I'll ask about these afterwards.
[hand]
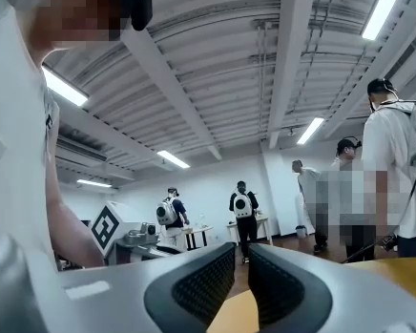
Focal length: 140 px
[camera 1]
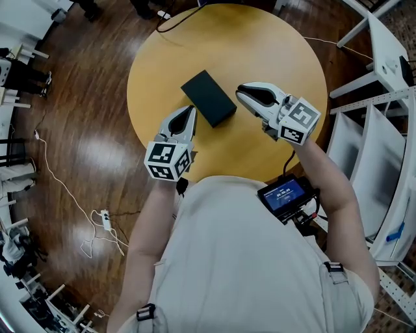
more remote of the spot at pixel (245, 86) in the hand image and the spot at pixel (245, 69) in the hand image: spot at pixel (245, 86) in the hand image
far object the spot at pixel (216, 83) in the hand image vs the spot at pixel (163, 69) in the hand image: spot at pixel (216, 83) in the hand image
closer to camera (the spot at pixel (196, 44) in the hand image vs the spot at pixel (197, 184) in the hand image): spot at pixel (196, 44) in the hand image
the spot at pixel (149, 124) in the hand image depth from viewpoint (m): 2.86
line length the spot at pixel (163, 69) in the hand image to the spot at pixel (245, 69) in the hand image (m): 1.12
